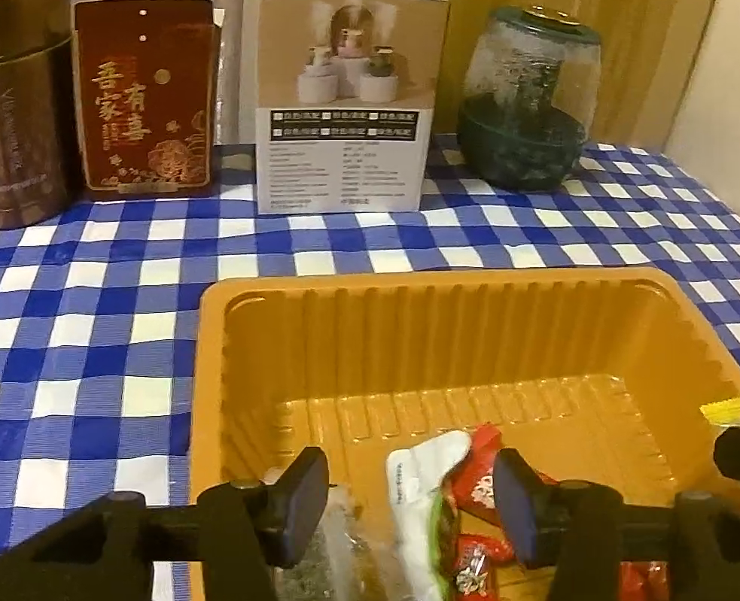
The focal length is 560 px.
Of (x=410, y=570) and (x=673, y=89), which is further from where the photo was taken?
(x=673, y=89)

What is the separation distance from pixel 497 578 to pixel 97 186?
409mm

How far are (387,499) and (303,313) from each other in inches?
3.99

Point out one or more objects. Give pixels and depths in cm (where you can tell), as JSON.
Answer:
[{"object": "clear-wrapped snack", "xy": [351, 547]}, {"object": "blue checked tablecloth", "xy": [36, 329], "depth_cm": 31.4}, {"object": "orange tray", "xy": [217, 374], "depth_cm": 23.1}, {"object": "tin", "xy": [10, 96], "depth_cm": 33.5}]

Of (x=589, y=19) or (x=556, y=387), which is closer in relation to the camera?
(x=556, y=387)

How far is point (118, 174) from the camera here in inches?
16.53

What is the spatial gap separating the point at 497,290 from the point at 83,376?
0.785 ft

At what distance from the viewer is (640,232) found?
491 mm

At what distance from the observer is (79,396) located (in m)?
0.281

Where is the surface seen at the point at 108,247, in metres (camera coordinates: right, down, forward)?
(-0.196, -0.040, 0.386)

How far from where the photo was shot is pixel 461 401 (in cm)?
31.3

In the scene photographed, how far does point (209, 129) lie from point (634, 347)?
0.348 m

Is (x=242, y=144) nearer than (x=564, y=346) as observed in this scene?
No

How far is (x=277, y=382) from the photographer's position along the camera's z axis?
11.60 inches

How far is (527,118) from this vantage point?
0.458 m

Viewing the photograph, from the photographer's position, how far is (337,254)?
1.341ft

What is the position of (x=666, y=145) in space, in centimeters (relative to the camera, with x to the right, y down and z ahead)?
(40.2, -21.8, 67.3)

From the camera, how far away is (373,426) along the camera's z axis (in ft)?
0.971
